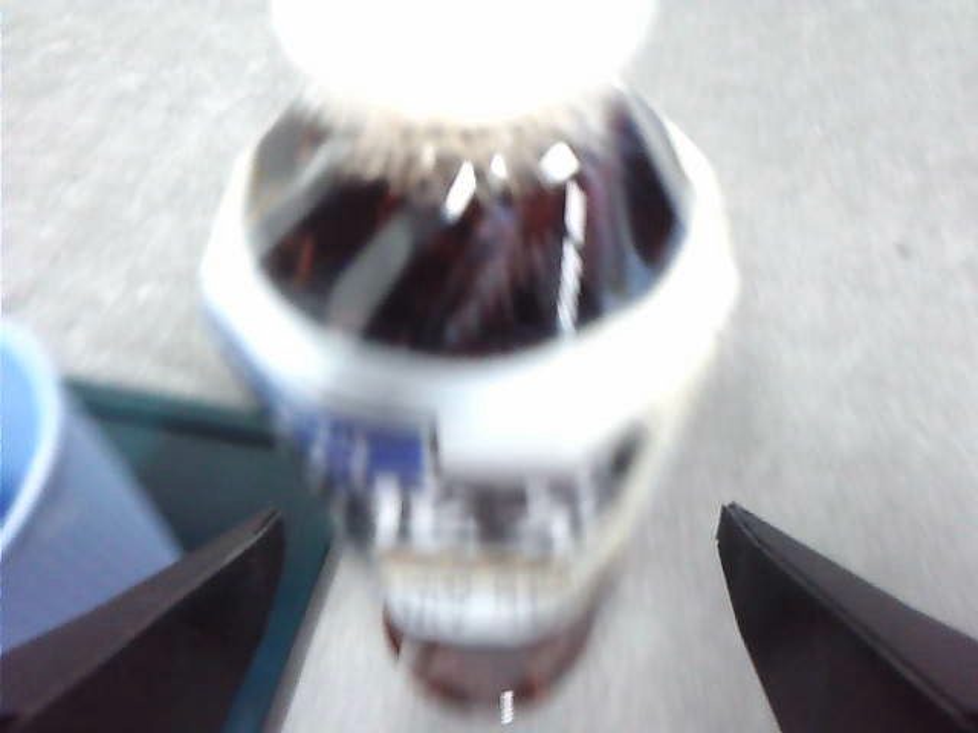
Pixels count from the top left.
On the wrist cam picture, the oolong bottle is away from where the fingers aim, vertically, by 6 centimeters up.
